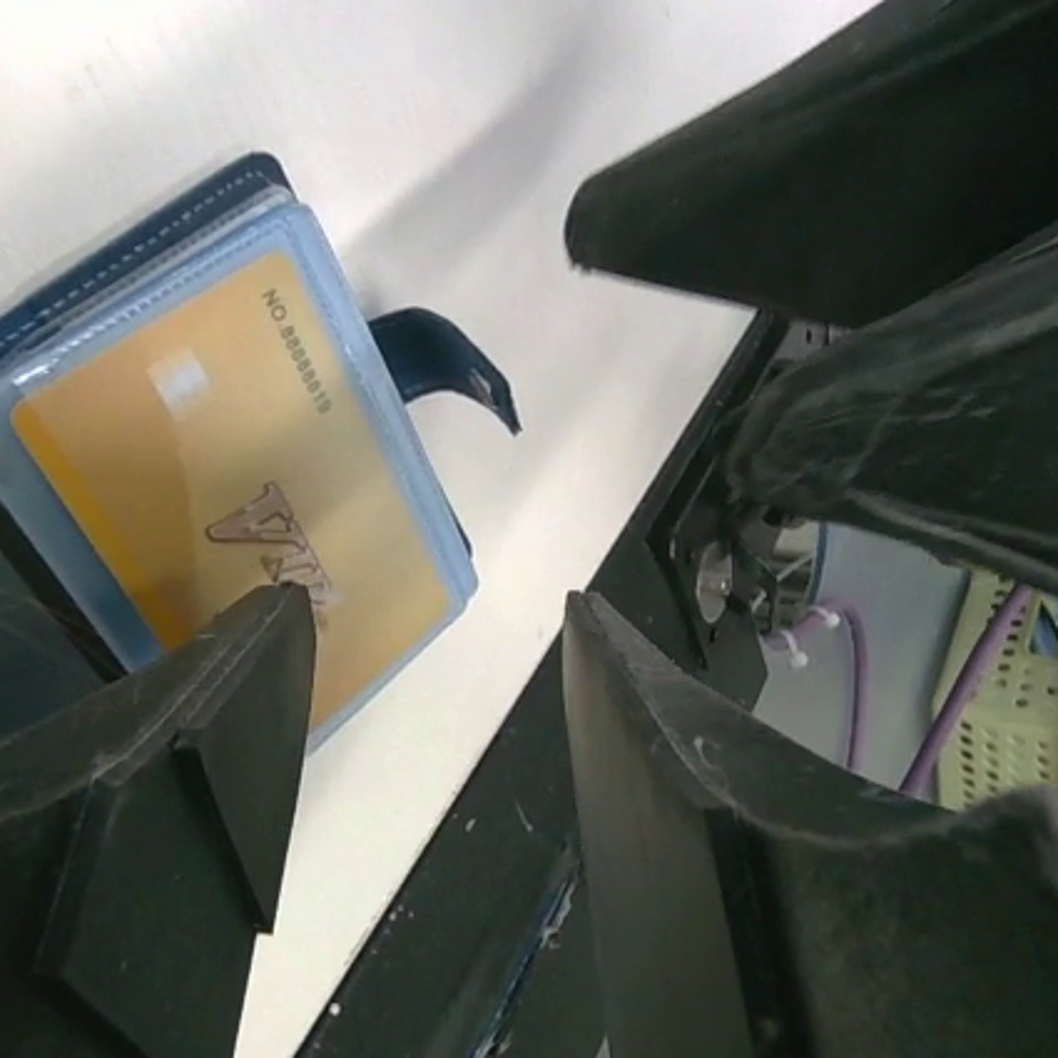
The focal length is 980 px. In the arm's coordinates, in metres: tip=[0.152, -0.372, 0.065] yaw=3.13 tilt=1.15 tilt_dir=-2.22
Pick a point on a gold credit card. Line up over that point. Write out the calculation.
Gold credit card: pixel (212, 454)
Spot straight below the gripper: (244, 572)
Offset right in the image ~ -0.007 m
Offset up in the image ~ 0.022 m
Image right, in the arm's axes = (cos(yaw), sin(yaw)) = (cos(3.13), sin(3.13)) = (-1.000, 0.012)
Image up, in the arm's axes = (-sin(yaw), cos(yaw)) = (-0.012, -1.000)
Move = offset right * image right + offset up * image up = -0.007 * (-1.000, 0.012) + 0.022 * (-0.012, -1.000) = (0.007, -0.022) m
Target = tip + move = (0.152, -0.372) + (0.007, -0.022) = (0.159, -0.394) m
Distance to move = sqrt(0.007**2 + (-0.022)**2) = 0.023 m
Lined up before the move (within 0.02 m)? 0.023 >= 0.02, so no
